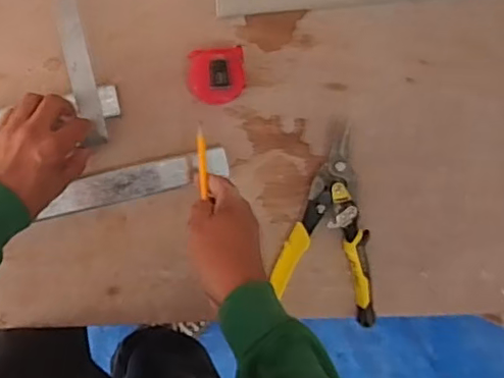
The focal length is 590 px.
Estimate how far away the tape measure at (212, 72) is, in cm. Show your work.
Edge pixels: (215, 47), (215, 105)
Actual span ≈ 6.5 cm
Apparent span = 105 - 47 = 58 px
Depth = focal length · actual span / apparent span = 590 · 6.5 / 58 = 66.1 cm
